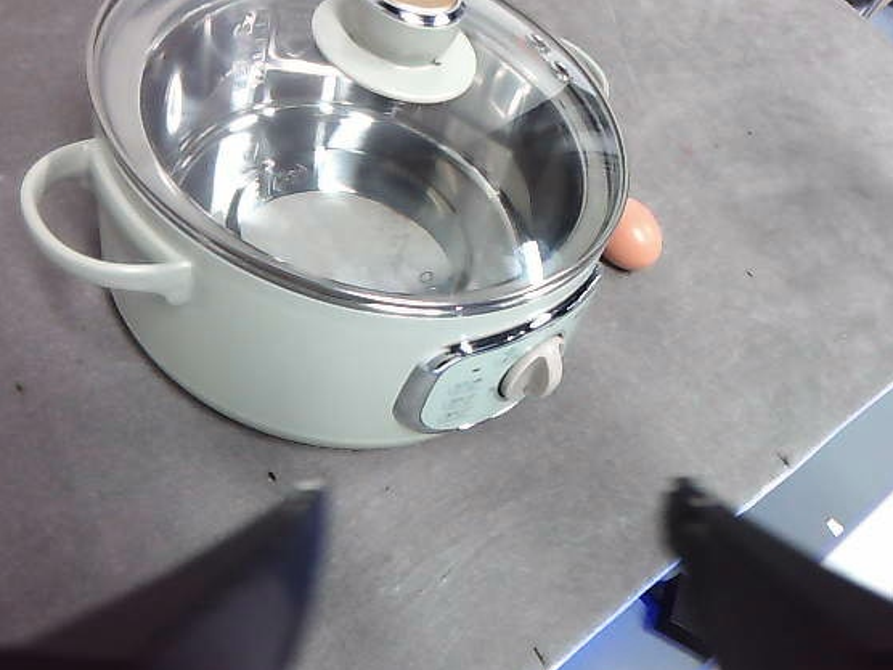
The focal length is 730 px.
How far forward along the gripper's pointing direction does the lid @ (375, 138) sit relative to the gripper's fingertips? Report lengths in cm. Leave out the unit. 34.6
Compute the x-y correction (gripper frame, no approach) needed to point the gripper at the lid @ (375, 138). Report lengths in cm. 7.5 to the left; 4.1 up
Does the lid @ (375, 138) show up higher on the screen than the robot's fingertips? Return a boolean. true
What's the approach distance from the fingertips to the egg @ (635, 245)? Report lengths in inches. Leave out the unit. 15.5
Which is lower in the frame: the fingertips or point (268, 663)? point (268, 663)
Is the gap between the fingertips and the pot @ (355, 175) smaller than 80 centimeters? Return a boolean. true
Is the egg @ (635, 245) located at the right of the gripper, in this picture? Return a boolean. true
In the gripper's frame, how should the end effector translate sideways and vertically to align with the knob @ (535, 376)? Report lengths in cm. 1.7 to the right; 5.5 down
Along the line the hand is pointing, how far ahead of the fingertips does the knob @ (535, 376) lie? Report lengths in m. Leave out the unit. 0.199
